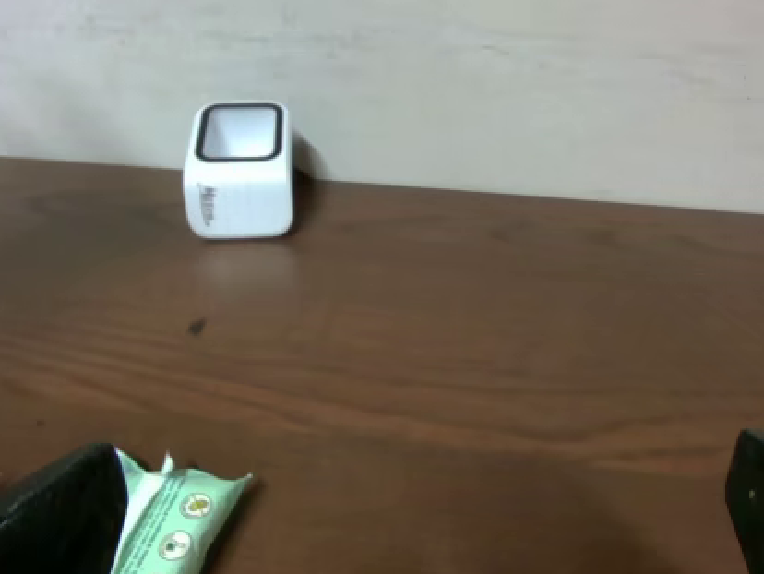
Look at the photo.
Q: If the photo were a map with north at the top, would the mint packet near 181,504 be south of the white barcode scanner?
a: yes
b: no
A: a
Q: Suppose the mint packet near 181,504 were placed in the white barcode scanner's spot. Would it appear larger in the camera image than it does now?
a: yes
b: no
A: b
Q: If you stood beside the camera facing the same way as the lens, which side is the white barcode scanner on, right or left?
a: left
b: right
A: a
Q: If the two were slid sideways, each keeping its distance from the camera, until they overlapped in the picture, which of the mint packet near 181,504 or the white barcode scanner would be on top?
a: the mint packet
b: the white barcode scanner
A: a
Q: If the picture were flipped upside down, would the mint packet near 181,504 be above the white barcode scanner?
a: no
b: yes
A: b
